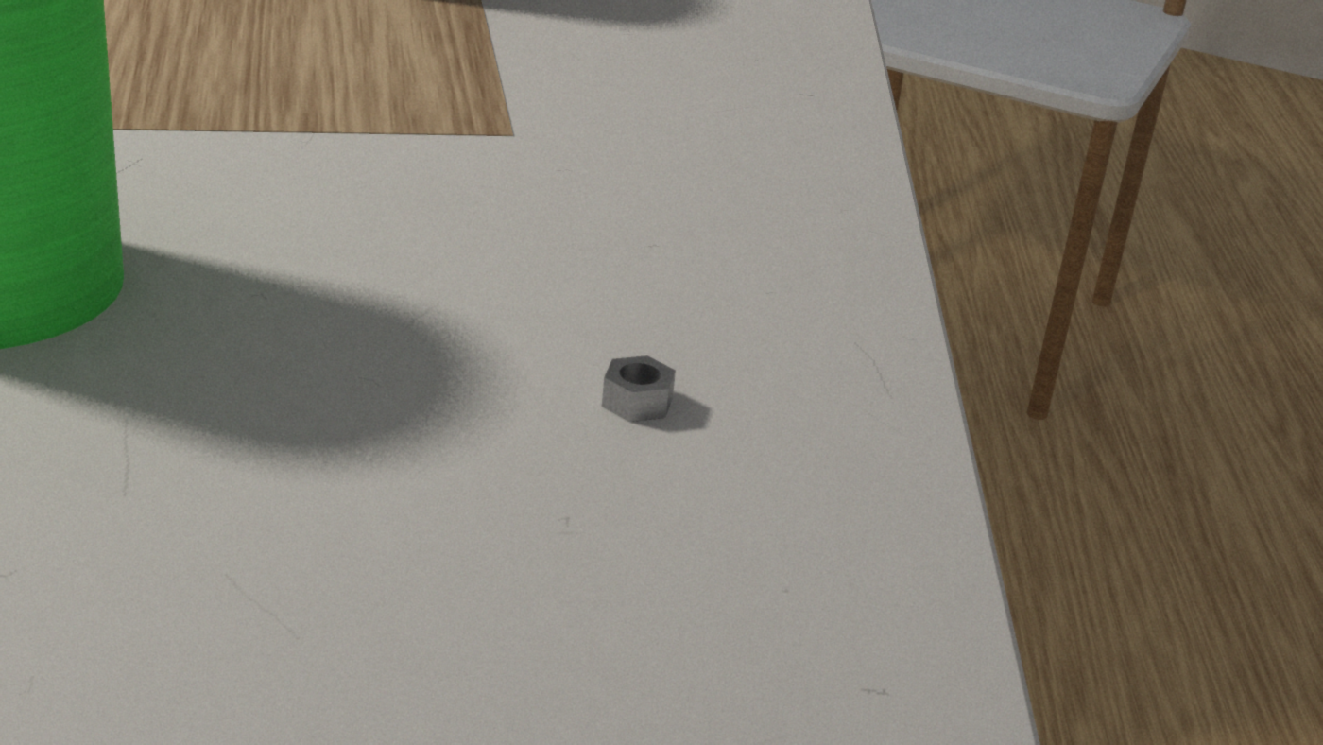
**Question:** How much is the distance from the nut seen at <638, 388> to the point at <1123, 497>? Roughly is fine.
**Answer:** 1830mm

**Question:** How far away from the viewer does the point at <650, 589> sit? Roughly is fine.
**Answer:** 447mm

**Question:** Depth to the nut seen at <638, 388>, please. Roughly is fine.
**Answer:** 511mm

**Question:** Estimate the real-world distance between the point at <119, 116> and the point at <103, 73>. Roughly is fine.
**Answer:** 154mm

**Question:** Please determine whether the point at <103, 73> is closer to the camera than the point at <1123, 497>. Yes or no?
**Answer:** Yes

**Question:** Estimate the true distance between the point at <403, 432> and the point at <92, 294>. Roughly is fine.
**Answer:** 112mm

